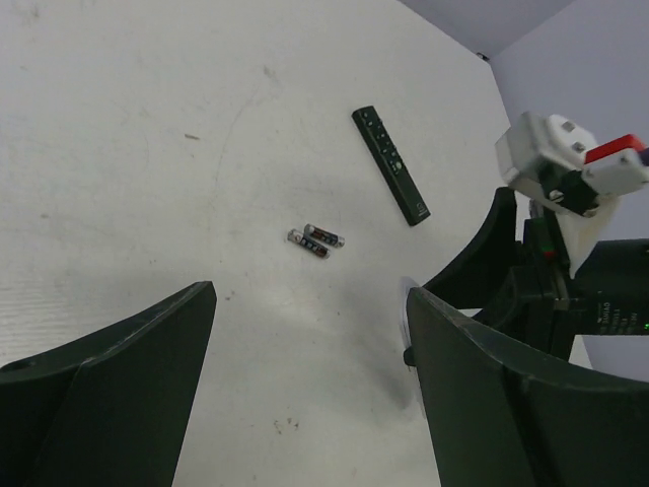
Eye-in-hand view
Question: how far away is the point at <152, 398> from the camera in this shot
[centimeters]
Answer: 9.9 cm, roughly.

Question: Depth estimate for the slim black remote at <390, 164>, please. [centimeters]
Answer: Approximately 46.1 cm.

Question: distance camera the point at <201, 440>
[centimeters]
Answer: Approximately 25.1 cm.

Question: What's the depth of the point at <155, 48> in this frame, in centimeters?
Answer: Its depth is about 31.9 cm.

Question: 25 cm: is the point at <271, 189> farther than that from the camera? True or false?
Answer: true

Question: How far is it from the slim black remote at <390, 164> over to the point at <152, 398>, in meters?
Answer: approx 0.405 m

